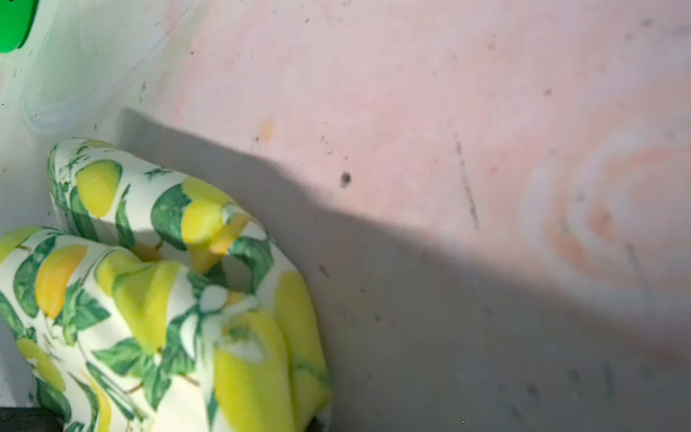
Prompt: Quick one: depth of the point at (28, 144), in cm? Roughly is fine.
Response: 28

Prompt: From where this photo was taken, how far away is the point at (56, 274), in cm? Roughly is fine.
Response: 12

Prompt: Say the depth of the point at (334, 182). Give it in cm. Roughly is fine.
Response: 11

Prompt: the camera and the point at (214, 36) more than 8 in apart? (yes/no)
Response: No.

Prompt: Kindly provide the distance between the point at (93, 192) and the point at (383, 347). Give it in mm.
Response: 97

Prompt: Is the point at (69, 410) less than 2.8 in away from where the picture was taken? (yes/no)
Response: No.

